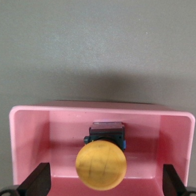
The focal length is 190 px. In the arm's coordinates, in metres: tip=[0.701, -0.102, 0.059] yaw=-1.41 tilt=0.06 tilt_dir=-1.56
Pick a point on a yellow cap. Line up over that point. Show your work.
Yellow cap: pixel (101, 165)
Spot straight below the gripper: (108, 168)
Offset right in the picture ≈ -0.005 m
Offset up in the picture ≈ 0.015 m
Picture right, in the arm's axes = (cos(yaw), sin(yaw)) = (cos(-1.41), sin(-1.41)) = (0.160, -0.987)
Picture up, in the arm's axes = (-sin(yaw), cos(yaw)) = (0.987, 0.160)
Move = offset right · picture right + offset up · picture up = -0.005 · (0.160, -0.987) + 0.015 · (0.987, 0.160) = (0.014, 0.007) m
Goal = tip + move = (0.701, -0.102) + (0.014, 0.007) = (0.715, -0.095) m
Length of the move = √(0.014² + 0.007²) = 0.016 m
Lined up already (within 0.02 m)? 0.016 < 0.02, so yes
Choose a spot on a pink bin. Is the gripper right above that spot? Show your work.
Pink bin: pixel (103, 109)
Spot straight below the gripper: (108, 168)
Offset right in the picture ≈ -0.003 m
Offset up in the picture ≈ 0.053 m
Picture right, in the arm's axes = (cos(yaw), sin(yaw)) = (cos(-1.41), sin(-1.41)) = (0.160, -0.987)
Picture up, in the arm's axes = (-sin(yaw), cos(yaw)) = (0.987, 0.160)
Move = offset right · picture right + offset up · picture up = -0.003 · (0.160, -0.987) + 0.053 · (0.987, 0.160) = (0.052, 0.011) m
Goal = tip + move = (0.701, -0.102) + (0.052, 0.011) = (0.753, -0.091) m
Length of the move = √(0.052² + 0.011²) = 0.053 m
Lined up (within 0.02 m)? 0.053 ≥ 0.02, so no
